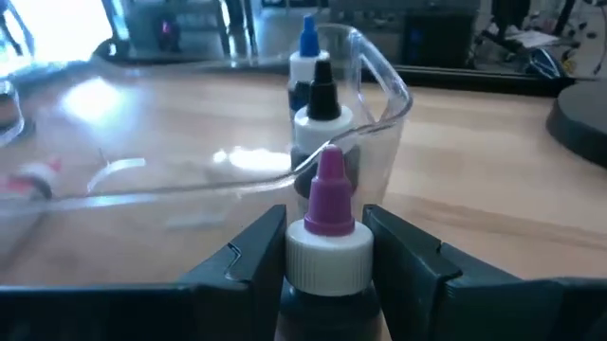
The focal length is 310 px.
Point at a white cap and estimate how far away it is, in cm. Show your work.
Position in the image: (329, 260)
Opposite edges: (286, 258), (372, 258)
Size in the image = 372 - 286 = 86 px
True size ≈ 2.4 cm
Depth = focal length × true size / size in the image = 310 × 2.4 / 86 = 8.7 cm
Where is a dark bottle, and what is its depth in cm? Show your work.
Position in the image: (329, 302)
Opposite edges: (285, 243), (373, 243)
Size in the image = 373 - 285 = 88 px
True size ≈ 2.5 cm
Depth = focal length × true size / size in the image = 310 × 2.5 / 88 = 8.8 cm
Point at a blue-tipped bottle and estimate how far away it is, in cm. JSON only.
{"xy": [304, 57], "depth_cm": 20.8}
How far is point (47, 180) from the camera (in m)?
0.28
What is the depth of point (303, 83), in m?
0.21
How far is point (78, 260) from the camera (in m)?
0.21
